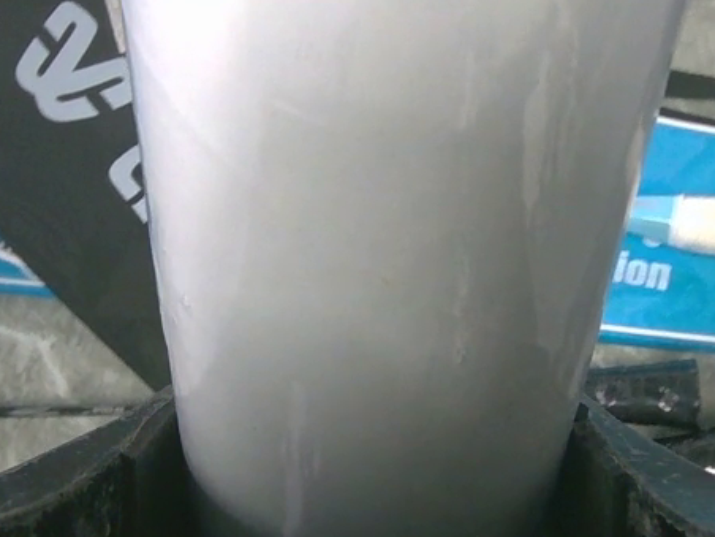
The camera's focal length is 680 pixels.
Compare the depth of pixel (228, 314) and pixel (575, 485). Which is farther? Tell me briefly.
Checking pixel (228, 314) against pixel (575, 485), the farther from the camera turns out to be pixel (575, 485).
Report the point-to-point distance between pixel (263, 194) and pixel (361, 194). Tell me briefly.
From pixel (263, 194) to pixel (361, 194) it is 1.0 cm.
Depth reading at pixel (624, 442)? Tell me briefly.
Measured from the camera, pixel (624, 442) is 9.5 cm away.
